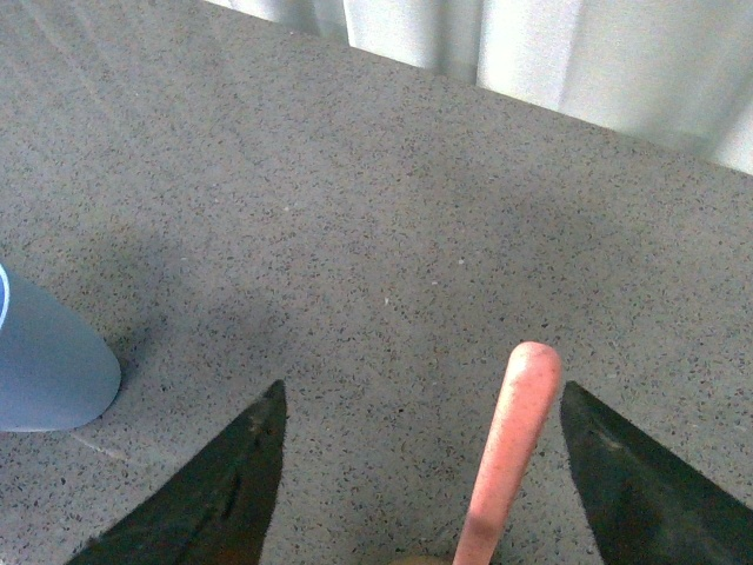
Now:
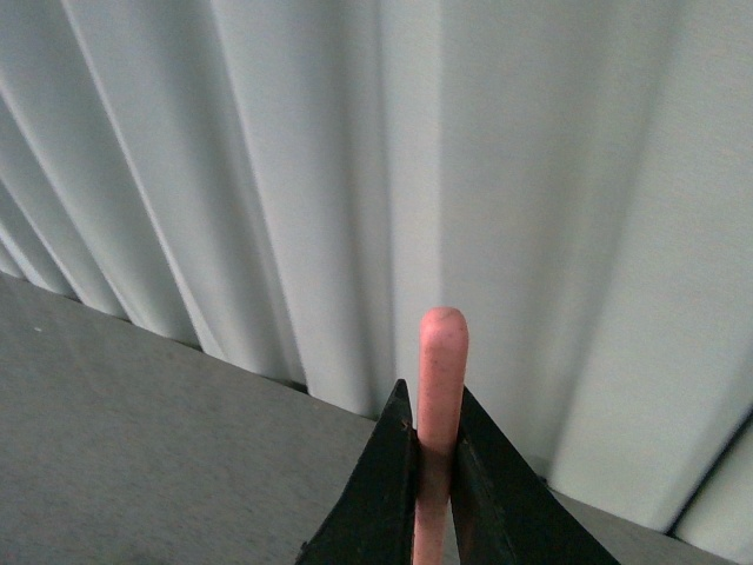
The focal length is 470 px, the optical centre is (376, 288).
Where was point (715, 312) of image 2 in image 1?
out of view
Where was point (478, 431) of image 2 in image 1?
on the gripper
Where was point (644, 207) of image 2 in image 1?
out of view
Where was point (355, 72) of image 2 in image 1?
out of view
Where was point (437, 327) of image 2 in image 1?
moved
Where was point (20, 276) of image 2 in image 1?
out of view
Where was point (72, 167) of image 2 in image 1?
out of view
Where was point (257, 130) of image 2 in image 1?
out of view
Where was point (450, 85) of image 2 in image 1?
out of view
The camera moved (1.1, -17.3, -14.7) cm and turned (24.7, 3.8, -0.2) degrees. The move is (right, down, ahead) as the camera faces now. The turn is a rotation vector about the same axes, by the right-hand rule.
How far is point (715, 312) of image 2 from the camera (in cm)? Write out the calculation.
In image 1: out of view, so can't triangulate
Depth by eye ≈ 29.5 cm
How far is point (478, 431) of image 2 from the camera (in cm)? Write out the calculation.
In image 1: it moves with the camera, so can't triangulate
Depth by eye ≈ 8.2 cm
